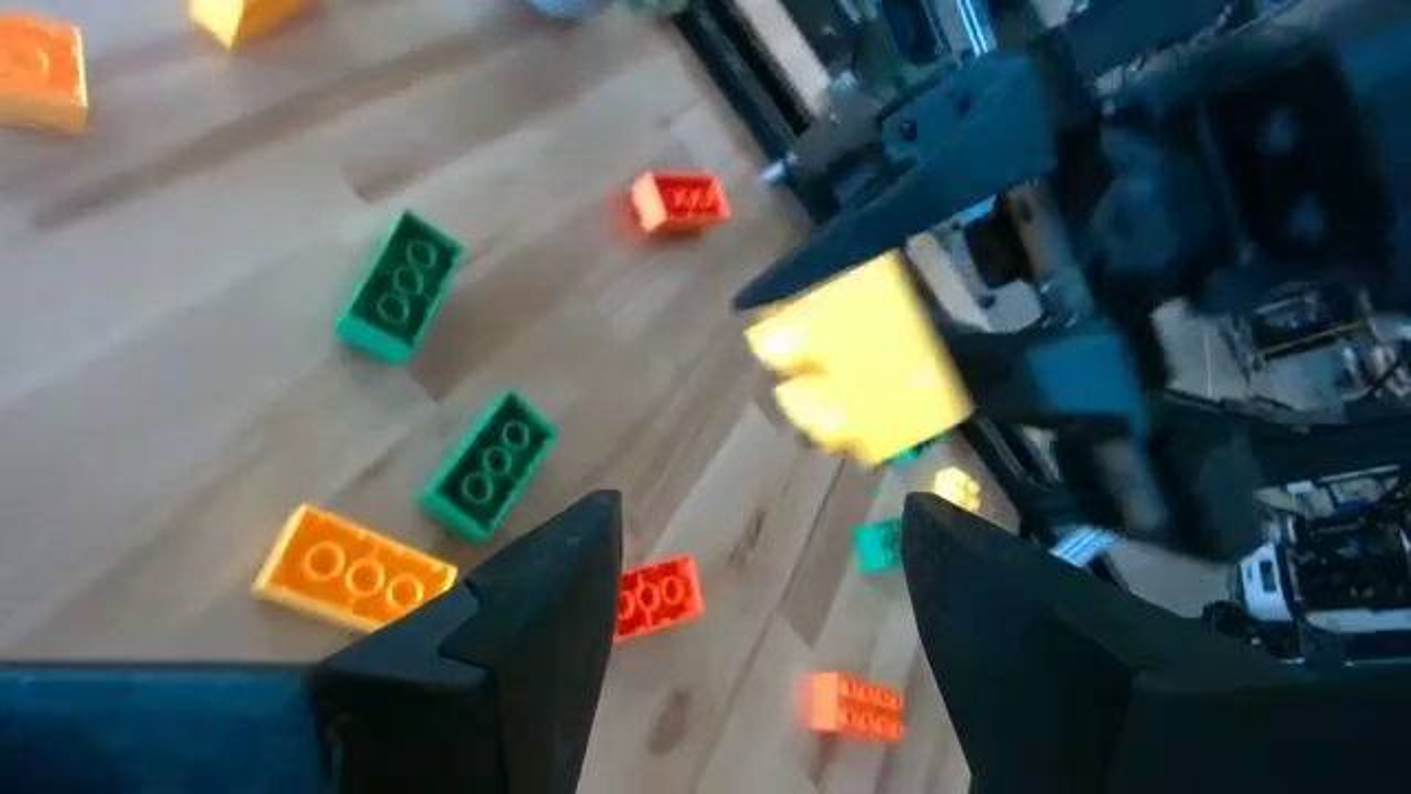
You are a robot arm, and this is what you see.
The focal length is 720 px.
Wider than 0.08 meters? I mean the green block at (472, 492). Answer in JSON.
=> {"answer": false}
Quick one: depth of the orange-red block at (658, 594) (m)? Answer in JSON.
=> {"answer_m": 0.364}
How far does the orange-yellow block at (345, 574) lie from the point of view of this shot (m)? Answer in JSON.
=> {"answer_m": 0.271}
longest dimension the green block at (472, 492)
I need it in m. Answer in JSON.
=> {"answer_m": 0.069}
